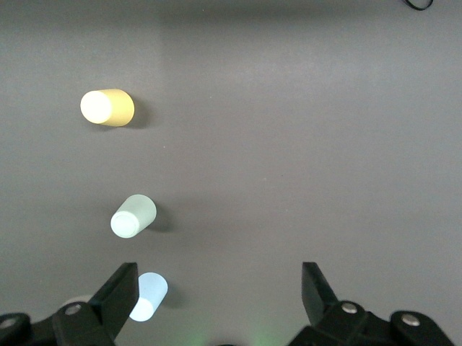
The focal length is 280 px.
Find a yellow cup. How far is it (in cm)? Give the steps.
Pixel: (110, 107)
Endpoints: (81, 107), (133, 107)
Size in the image = 133 - 81 = 52 px
Physical size ≈ 10.0 cm
Distance = focal length · physical size / size in the image = 280 · 10.0 / 52 = 53.8 cm
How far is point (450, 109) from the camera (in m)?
0.56
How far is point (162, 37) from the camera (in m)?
0.54
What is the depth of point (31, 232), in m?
0.63
